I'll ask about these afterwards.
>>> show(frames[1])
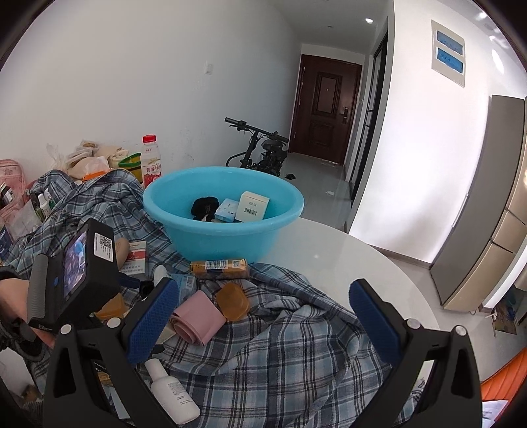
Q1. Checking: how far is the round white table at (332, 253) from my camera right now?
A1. About 43.8 cm from the camera.

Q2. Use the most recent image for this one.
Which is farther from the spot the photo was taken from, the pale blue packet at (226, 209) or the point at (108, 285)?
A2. The farther one is the pale blue packet at (226, 209).

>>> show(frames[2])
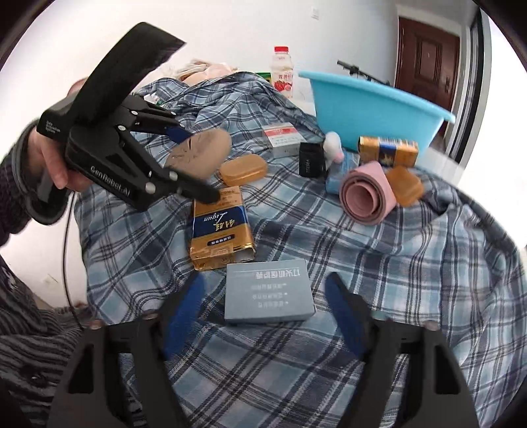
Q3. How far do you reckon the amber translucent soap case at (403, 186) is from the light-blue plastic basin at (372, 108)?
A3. ~10.9 cm

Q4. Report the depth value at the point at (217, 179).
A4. 26.6 cm from the camera.

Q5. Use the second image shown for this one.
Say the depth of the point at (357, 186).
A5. Estimated at 18.5 cm.

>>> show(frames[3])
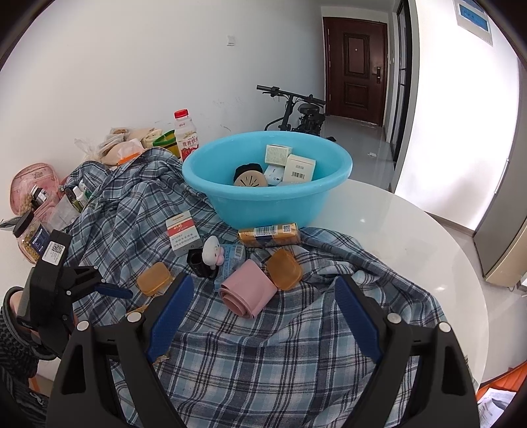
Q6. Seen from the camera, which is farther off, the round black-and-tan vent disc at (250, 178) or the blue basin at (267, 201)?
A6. The farther one is the round black-and-tan vent disc.

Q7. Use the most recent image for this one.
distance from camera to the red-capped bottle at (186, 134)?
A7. It's 50.1 cm away.

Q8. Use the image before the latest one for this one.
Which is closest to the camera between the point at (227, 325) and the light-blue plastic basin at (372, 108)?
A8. the point at (227, 325)

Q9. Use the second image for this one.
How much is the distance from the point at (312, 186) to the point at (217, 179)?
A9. My estimate is 12.6 cm.

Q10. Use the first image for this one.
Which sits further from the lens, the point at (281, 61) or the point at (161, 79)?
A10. The farther one is the point at (281, 61).

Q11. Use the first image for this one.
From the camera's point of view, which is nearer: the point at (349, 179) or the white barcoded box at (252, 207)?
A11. The closer one is the white barcoded box at (252, 207).

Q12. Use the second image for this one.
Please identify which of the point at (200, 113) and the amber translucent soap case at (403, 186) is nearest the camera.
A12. The amber translucent soap case at (403, 186) is in front.

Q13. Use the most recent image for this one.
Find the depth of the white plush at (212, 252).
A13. The depth is 27.4 cm.

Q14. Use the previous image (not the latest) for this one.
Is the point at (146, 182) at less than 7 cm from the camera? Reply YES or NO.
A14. NO.

